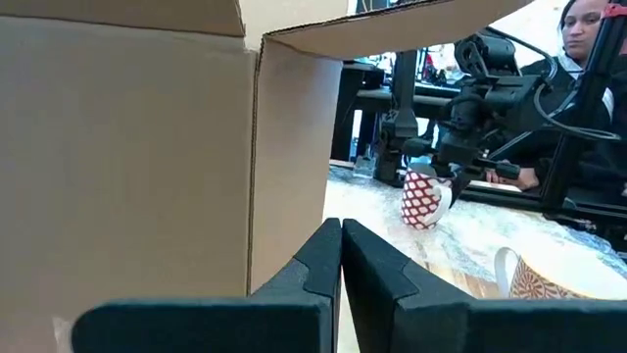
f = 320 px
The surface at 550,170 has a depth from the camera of 671 millimetres.
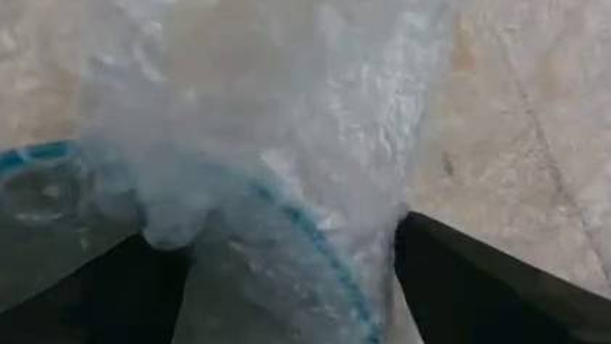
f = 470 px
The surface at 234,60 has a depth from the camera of 155 millimetres.
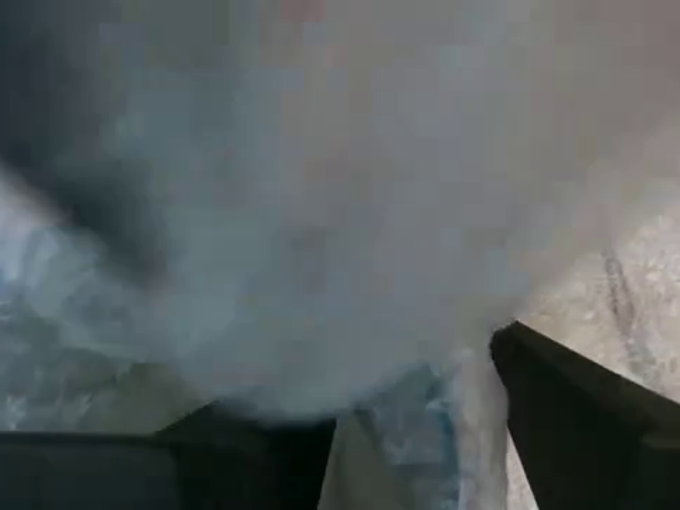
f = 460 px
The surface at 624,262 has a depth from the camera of 164 millimetres.
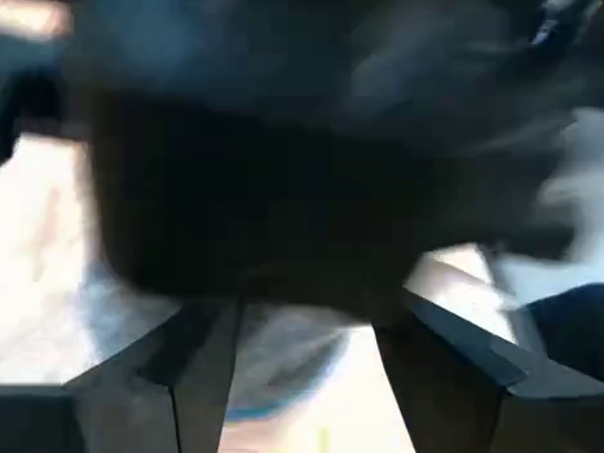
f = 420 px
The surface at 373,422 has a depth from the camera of 226 millimetres.
